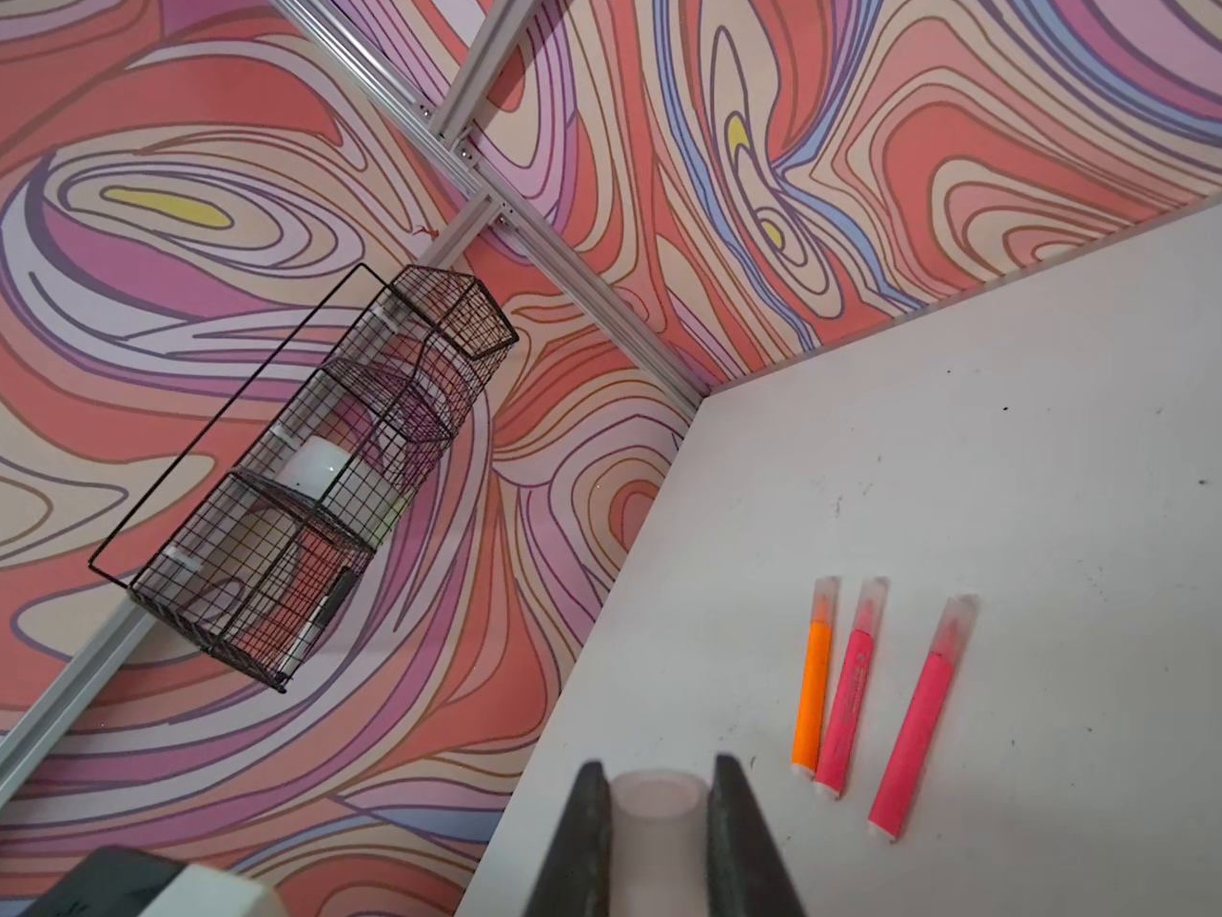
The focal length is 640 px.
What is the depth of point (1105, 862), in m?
0.28
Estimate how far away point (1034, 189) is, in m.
0.53
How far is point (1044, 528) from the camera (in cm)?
39.2
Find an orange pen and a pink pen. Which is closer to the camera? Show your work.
Orange pen: at (804, 756), depth ≈ 40.6 cm
Pink pen: at (899, 784), depth ≈ 35.2 cm
Compare the depths: 35.2 < 40.6
Closer to the camera: pink pen
